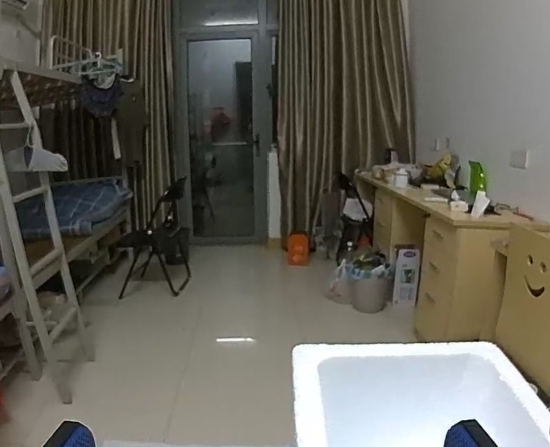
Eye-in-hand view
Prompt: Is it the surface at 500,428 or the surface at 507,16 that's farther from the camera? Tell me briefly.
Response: The surface at 507,16 is further.

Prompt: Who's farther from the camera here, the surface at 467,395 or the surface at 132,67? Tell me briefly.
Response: The surface at 132,67.

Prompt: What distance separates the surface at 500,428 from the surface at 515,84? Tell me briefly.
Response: Roughly 2.30 metres.

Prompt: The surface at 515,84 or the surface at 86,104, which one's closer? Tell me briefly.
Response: The surface at 515,84 is closer.

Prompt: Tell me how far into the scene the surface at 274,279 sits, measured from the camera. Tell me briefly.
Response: About 3.06 metres.

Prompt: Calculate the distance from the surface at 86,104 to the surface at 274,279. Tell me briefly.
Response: They're about 1.81 metres apart.

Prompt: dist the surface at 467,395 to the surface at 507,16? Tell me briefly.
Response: About 2.44 metres.

